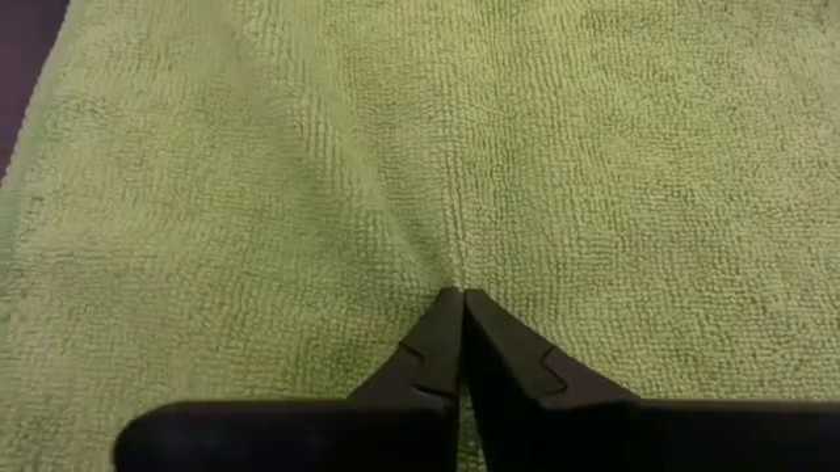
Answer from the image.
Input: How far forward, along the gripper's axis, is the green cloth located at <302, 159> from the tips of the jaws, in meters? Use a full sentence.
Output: In the gripper's forward direction, the gap from the tips to the green cloth located at <302, 159> measures 0.023 m.
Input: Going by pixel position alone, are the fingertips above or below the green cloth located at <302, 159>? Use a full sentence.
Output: The fingertips appear below the green cloth located at <302, 159> in the shot.
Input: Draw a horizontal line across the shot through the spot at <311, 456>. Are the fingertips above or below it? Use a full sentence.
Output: In the shot, the fingertips are above the spot at <311, 456>.
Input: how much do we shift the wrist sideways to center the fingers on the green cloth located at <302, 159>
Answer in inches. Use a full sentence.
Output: The lateral offset of the green cloth located at <302, 159> from the gripper fingertips is 1.7 in to the left.
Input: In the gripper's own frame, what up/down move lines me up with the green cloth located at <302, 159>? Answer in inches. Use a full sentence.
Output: For the arm to point straight at the green cloth located at <302, 159>, its up/down shift in the tool frame is 1.4 in up.
